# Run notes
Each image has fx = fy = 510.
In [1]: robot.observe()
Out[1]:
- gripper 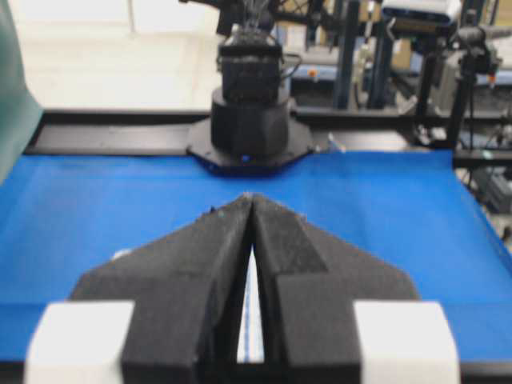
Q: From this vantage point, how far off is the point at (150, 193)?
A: 75 centimetres or so.
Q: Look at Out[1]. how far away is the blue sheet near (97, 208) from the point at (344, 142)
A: Looks like 45 centimetres.
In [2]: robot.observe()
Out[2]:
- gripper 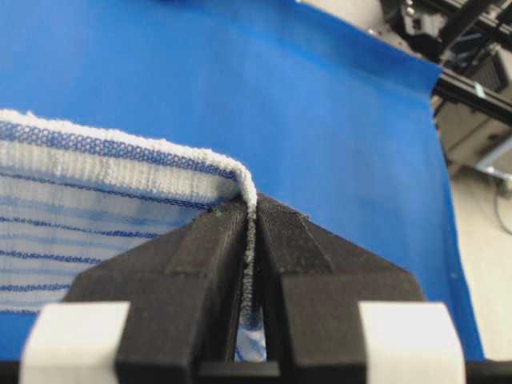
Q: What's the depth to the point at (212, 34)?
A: Looks like 45 centimetres.
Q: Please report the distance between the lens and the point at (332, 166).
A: Close to 43 centimetres.
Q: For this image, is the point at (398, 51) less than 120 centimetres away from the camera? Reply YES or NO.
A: YES.
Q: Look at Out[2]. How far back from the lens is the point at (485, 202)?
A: Maybe 183 centimetres.
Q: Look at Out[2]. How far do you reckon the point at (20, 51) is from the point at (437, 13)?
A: ~54 centimetres
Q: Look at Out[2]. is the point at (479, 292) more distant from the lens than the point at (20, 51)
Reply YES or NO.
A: YES.
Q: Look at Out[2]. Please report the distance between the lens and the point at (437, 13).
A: I'd estimate 68 centimetres.
